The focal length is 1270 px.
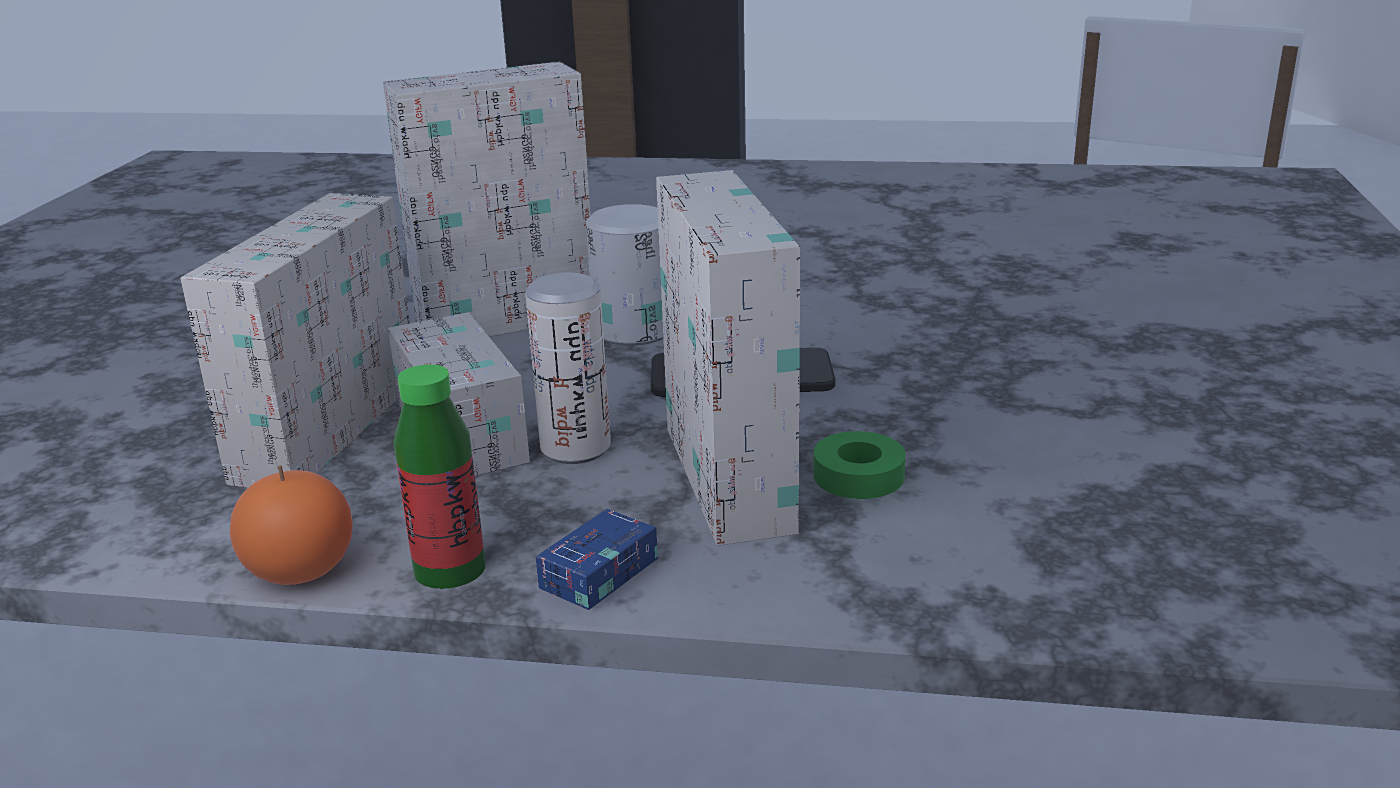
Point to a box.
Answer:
[597, 558]

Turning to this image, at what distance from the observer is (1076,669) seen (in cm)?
71.6

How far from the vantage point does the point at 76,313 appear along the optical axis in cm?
124.2

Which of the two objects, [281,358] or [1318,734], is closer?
[281,358]

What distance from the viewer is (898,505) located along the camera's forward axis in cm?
87.4

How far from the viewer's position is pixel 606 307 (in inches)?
44.05

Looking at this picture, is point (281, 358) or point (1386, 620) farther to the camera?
point (281, 358)

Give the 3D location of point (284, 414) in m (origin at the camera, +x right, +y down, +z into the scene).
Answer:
(-0.291, 0.014, 0.889)

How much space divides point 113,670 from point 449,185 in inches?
57.11

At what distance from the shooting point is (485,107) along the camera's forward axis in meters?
1.074

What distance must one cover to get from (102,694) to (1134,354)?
1.757 metres

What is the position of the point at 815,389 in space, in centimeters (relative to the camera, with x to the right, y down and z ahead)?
(9.4, -0.4, 103.5)

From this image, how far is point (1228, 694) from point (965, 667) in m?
0.144

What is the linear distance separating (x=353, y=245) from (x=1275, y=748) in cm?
158.6

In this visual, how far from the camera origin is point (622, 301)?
1.110m

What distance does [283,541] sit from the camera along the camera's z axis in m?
0.770

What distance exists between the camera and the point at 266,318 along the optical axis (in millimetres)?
858

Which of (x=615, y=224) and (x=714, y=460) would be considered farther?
(x=615, y=224)
